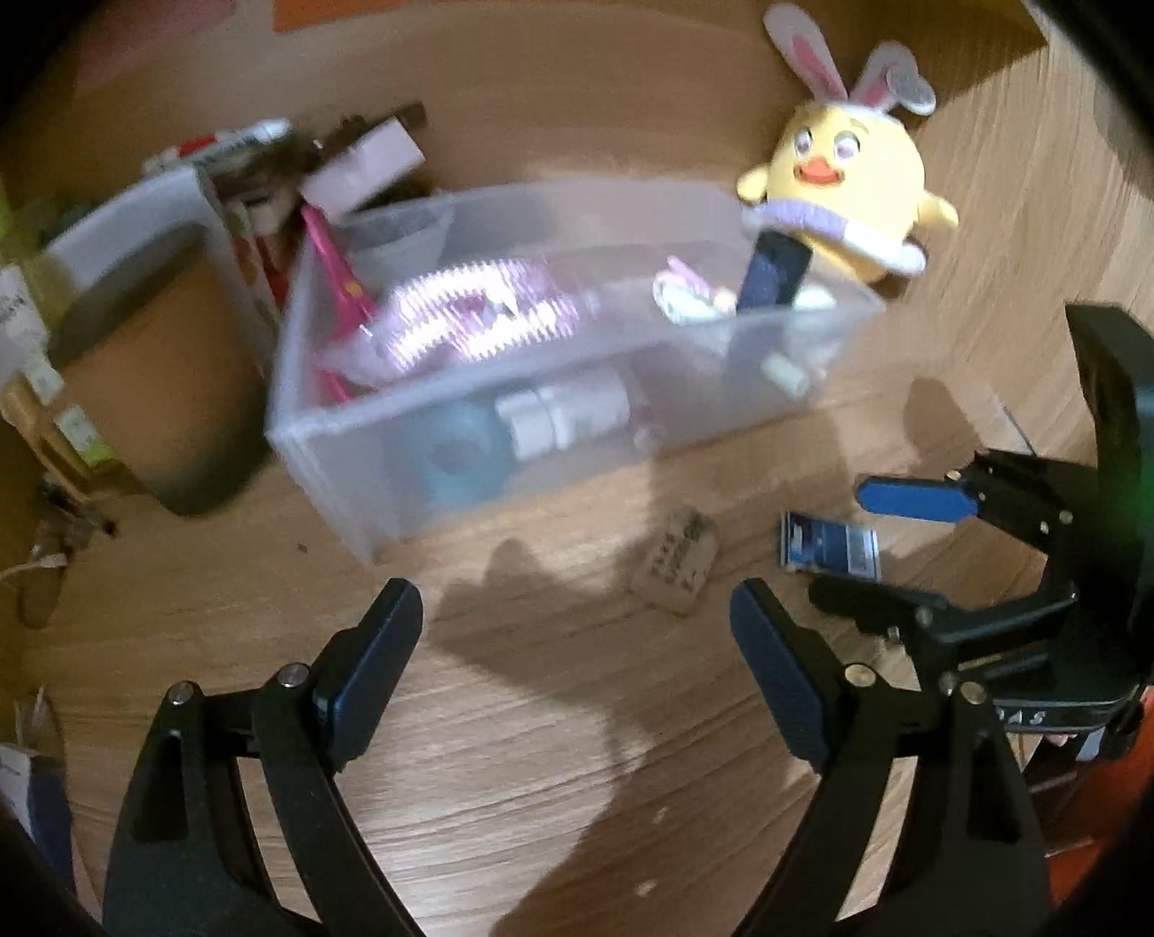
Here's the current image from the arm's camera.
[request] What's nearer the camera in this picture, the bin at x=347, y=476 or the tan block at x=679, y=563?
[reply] bin
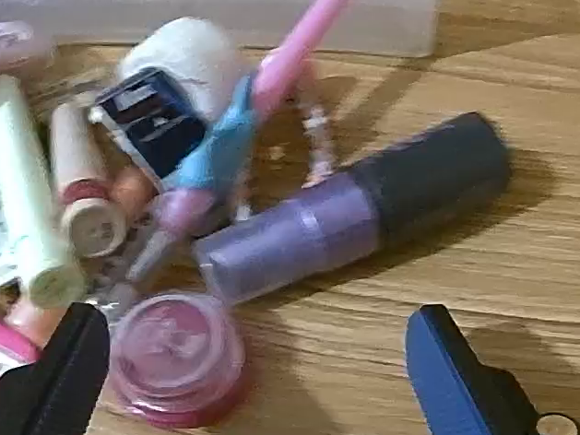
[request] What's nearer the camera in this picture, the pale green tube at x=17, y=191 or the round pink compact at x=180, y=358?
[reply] round pink compact
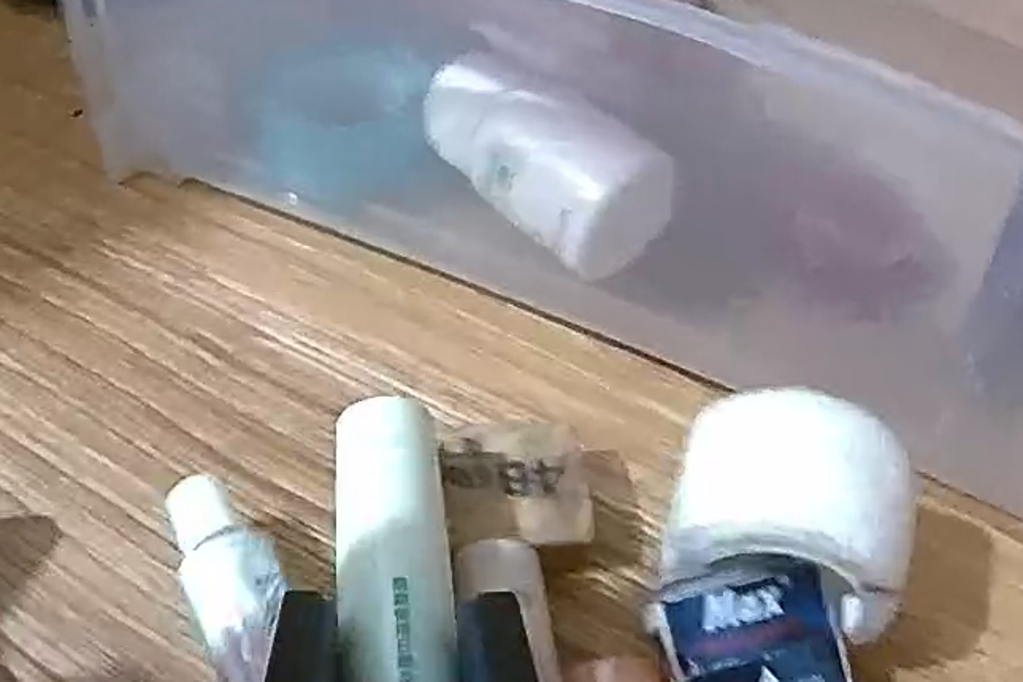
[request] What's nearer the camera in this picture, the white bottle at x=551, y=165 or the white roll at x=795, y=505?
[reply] white roll
